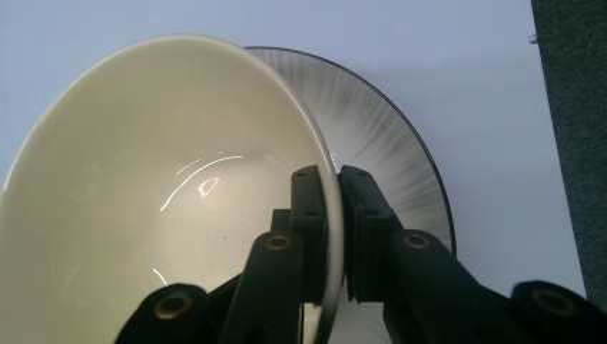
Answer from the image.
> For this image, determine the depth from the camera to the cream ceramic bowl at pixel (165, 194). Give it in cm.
It's 16.6 centimeters away.
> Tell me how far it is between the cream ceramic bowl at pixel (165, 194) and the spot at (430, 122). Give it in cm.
Roughly 14.4 centimeters.
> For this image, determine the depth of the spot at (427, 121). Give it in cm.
I'd estimate 15.9 centimeters.
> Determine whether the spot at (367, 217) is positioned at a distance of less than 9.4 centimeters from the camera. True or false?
true
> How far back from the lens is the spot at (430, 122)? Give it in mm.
The depth is 159 millimeters.
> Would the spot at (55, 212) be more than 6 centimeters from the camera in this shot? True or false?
true
